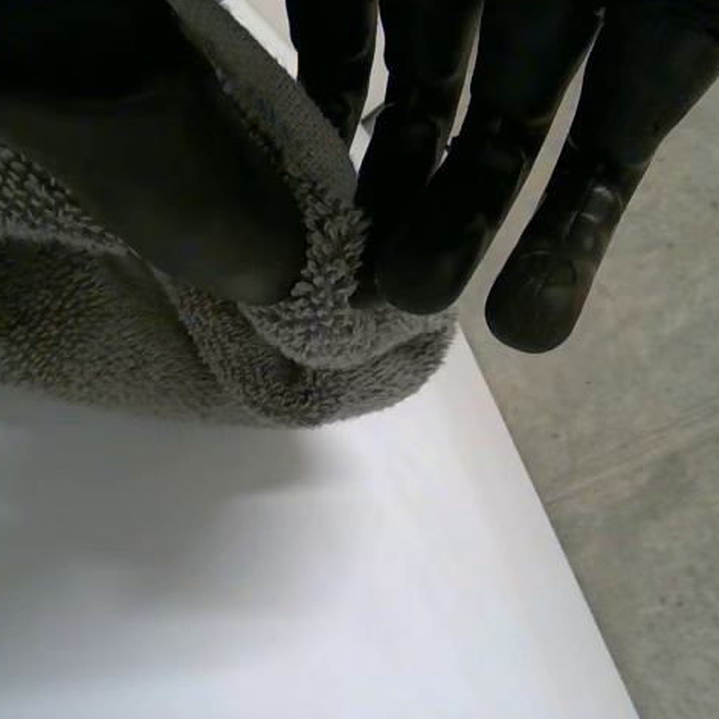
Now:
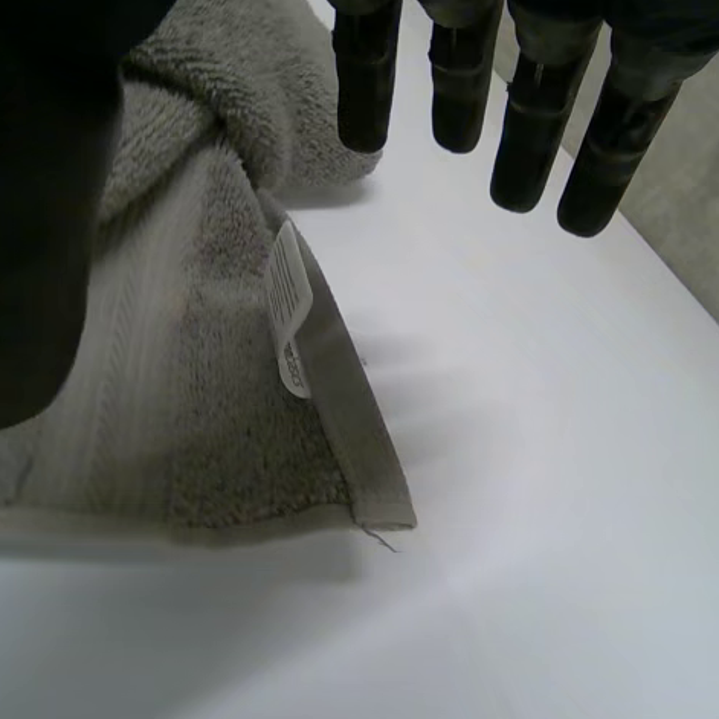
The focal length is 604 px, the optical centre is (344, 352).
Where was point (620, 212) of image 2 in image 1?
[536, 493]
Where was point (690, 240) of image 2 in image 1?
[612, 561]
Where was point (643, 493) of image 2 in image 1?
out of view
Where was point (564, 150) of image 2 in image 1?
[490, 394]
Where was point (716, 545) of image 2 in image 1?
out of view
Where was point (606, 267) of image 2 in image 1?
[511, 593]
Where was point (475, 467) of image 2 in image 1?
out of view
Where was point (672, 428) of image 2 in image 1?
out of view
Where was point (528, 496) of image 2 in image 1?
out of view
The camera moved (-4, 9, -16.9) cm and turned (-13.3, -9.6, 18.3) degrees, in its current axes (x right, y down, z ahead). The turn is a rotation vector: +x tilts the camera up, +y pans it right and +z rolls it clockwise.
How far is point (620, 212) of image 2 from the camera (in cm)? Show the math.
Same point in image 1: (536, 493)
Lens distortion: small
With the camera's turn undone = (536, 493) rotated by (13.3, 9.6, -18.3) degrees = (664, 270)
Parallax in y = 270 - 212 = 58 px
Pixels from centre = 270 - 352 = -82 px
Depth = (focal length · move down - pixels from centre · move ahead) / parallax = (604 · 9 - (-82) · (-16.9)) / 58 = (5436 - 1385.8) / 58 = 4050.2 / 58 = 69.8 cm
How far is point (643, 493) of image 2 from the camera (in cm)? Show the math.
Same point in image 1: out of view, so can't triangulate
Depth by eye ≈ 31.7 cm
